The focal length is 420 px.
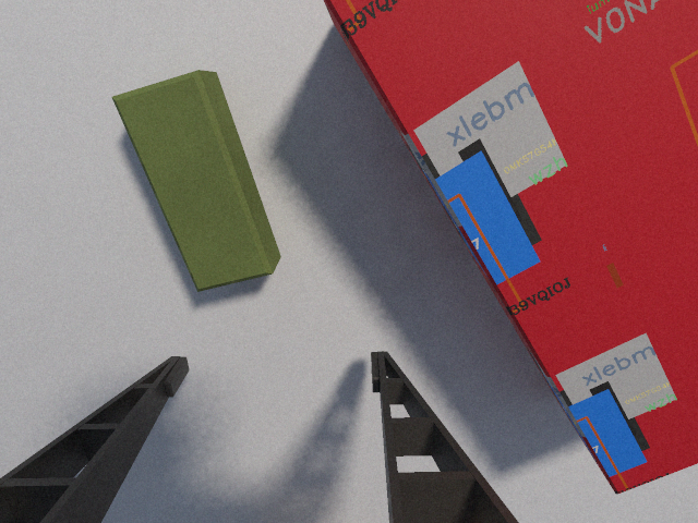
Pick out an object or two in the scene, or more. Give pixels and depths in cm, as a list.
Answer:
- block (201, 178): 11.4 cm

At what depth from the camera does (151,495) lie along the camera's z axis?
0.604 ft

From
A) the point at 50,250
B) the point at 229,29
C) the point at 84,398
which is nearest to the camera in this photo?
the point at 229,29

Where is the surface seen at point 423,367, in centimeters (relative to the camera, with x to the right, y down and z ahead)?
(2.7, 3.9, 15.5)

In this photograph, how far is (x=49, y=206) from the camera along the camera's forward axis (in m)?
0.14

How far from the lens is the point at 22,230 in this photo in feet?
0.46

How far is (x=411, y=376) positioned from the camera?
0.16 metres

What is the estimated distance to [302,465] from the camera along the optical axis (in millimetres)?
175

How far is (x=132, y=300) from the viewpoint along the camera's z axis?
0.15 m

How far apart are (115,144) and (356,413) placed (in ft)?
0.41

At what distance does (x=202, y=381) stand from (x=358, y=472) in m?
0.07

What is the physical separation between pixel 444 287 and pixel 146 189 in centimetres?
10.1

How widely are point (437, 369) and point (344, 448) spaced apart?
5.2 centimetres

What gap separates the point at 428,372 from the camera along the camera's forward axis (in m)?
0.16

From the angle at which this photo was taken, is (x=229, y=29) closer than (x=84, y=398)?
Yes

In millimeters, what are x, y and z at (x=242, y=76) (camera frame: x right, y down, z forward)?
(-30, -52, 120)

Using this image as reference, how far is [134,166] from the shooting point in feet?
0.43

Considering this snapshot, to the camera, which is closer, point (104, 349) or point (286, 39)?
point (286, 39)
